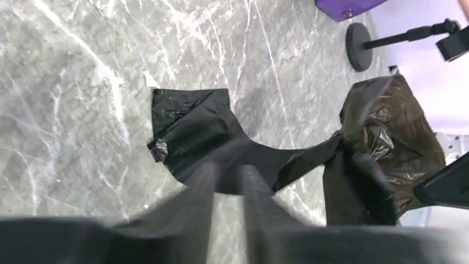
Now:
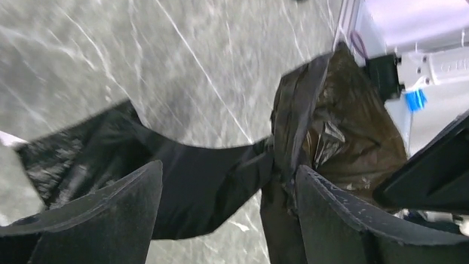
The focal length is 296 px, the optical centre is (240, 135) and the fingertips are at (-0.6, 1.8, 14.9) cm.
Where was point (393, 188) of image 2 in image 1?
[433, 185]
